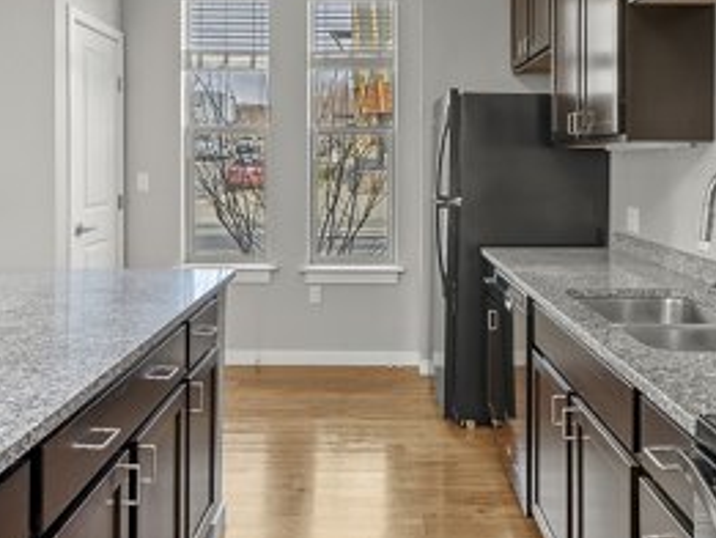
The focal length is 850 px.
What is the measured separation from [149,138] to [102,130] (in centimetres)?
48

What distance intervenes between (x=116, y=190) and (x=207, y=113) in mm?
743

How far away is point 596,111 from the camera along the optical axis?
3.10 meters

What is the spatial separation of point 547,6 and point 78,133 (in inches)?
98.9

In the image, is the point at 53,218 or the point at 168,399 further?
the point at 53,218

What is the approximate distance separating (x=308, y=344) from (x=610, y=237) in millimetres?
2179

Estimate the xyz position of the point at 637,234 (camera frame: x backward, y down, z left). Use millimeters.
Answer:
(-3721, -160, -1241)

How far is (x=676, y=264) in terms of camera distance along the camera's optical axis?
3229 millimetres

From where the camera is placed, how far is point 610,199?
4.10 m

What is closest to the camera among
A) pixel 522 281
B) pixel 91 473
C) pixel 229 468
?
pixel 91 473

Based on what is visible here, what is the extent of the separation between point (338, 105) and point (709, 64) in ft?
9.27

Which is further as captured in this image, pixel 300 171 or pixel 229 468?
pixel 300 171

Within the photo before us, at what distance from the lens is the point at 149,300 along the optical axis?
2.47 meters

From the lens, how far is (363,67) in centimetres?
529

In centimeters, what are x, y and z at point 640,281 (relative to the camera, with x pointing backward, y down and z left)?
(-303, 4, -101)

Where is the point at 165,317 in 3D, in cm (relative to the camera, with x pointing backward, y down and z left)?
(-225, 12, 50)

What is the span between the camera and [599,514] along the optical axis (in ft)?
7.20

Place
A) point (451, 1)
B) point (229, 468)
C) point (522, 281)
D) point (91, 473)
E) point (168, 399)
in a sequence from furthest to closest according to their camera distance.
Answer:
point (451, 1) → point (229, 468) → point (522, 281) → point (168, 399) → point (91, 473)

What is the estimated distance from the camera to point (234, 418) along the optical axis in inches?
175

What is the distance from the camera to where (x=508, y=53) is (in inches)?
194

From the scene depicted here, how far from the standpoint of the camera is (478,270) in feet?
13.7

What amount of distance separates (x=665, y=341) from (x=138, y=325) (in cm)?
149
